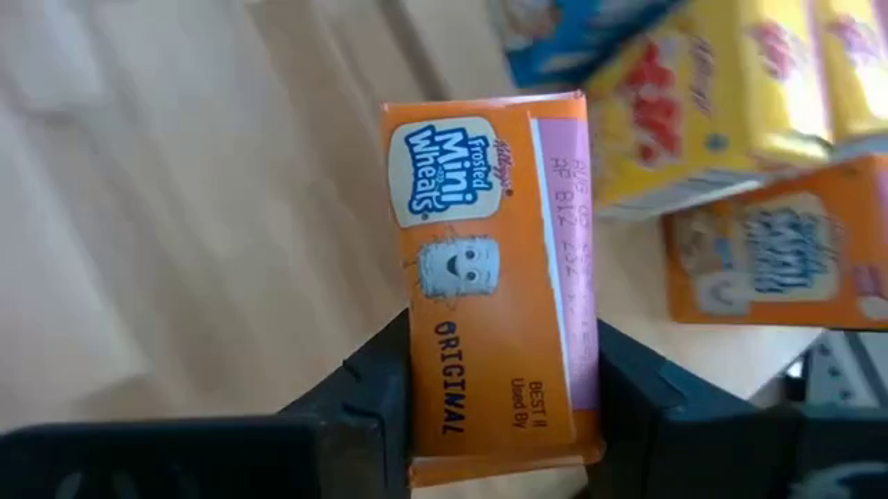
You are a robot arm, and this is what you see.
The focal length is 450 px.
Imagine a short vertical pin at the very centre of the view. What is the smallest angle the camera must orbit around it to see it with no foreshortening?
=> Approx. 71 degrees
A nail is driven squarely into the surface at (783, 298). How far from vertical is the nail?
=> Approx. 89 degrees
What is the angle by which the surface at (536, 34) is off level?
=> Approx. 89 degrees
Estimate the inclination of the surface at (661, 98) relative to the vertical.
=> Approx. 2 degrees
